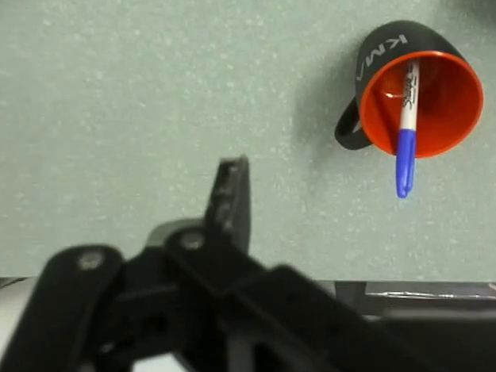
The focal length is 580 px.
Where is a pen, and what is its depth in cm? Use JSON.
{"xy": [410, 95], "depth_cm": 44.8}
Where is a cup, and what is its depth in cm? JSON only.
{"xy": [400, 41], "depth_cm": 42.1}
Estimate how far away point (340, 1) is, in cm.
47.2
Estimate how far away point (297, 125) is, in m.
0.53
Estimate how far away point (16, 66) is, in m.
0.50
